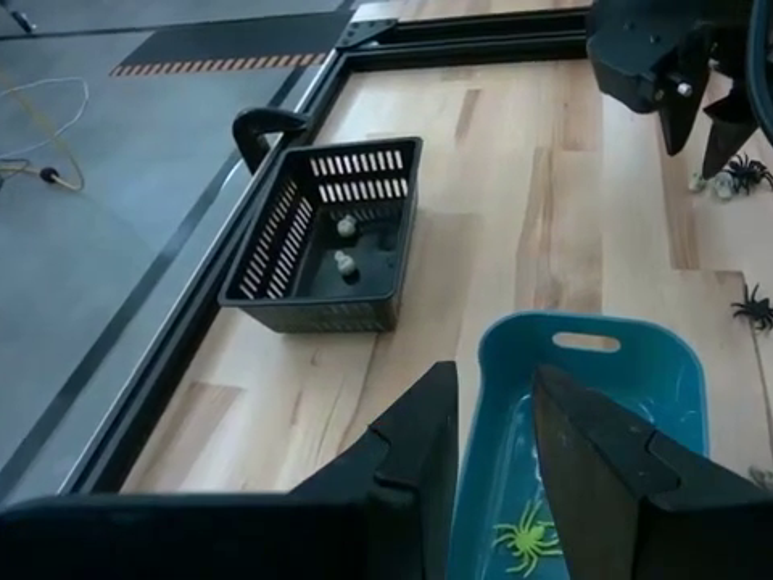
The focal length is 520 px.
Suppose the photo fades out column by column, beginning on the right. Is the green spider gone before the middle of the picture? yes
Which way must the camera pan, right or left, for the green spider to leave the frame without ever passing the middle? left
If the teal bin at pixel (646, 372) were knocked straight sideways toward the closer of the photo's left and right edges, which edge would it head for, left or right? right
